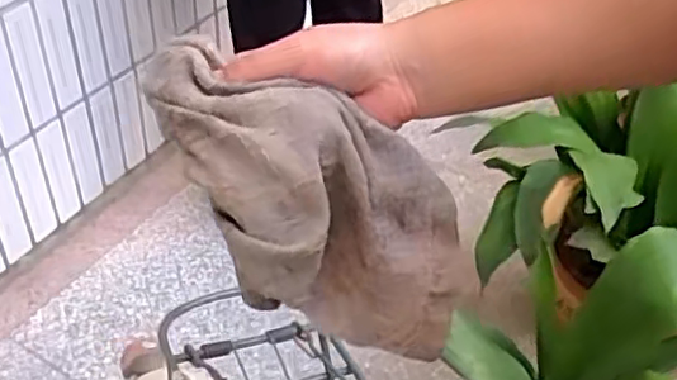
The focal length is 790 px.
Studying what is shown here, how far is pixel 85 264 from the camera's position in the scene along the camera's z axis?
163.5 centimetres

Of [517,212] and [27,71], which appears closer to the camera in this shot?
[517,212]

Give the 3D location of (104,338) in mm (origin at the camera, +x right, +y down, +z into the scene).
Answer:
(-444, 282, 1480)

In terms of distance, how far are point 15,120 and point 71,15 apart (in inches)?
8.82

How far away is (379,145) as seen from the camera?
442 mm

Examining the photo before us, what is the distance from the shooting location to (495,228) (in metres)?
1.195

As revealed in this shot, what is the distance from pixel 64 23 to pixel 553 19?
1.243 metres

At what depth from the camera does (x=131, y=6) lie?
1618mm

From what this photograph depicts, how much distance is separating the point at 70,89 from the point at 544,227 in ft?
3.120

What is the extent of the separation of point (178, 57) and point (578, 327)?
2.220 feet

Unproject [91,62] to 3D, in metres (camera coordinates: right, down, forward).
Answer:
(-0.497, -0.257, 1.575)

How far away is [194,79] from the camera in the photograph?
1.410ft

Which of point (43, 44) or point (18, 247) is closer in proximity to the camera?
point (43, 44)

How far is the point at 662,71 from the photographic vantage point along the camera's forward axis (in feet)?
1.365

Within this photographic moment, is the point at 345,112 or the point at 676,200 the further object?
the point at 676,200

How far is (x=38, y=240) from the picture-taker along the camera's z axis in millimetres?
1632

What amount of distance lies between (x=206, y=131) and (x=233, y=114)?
0.017 m

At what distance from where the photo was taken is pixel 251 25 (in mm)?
1625

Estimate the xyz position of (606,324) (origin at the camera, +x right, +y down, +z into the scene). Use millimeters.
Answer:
(311, 157, 932)

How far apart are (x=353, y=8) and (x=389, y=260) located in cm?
141.9

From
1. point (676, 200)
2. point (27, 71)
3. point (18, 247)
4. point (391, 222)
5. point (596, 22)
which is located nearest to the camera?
point (596, 22)

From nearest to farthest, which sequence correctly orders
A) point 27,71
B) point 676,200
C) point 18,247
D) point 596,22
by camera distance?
1. point 596,22
2. point 676,200
3. point 27,71
4. point 18,247

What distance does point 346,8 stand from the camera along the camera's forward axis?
1.785 metres
